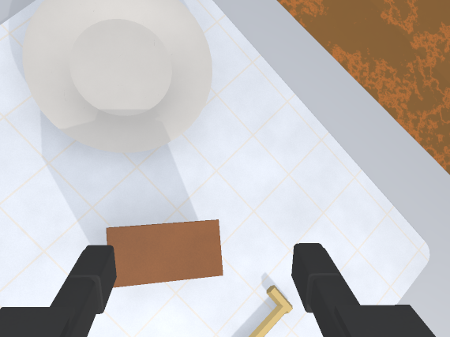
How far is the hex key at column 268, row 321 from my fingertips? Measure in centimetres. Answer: Distance is 19.2 cm.
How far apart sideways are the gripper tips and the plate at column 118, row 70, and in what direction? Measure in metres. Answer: About 0.068 m left, I think.
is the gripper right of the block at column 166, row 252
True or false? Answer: True.
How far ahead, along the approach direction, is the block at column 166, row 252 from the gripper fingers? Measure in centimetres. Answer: Roughly 9.2 cm ahead of the tips.
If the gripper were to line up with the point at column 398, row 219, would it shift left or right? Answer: Looks like right.
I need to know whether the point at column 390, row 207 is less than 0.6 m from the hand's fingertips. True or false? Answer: True.
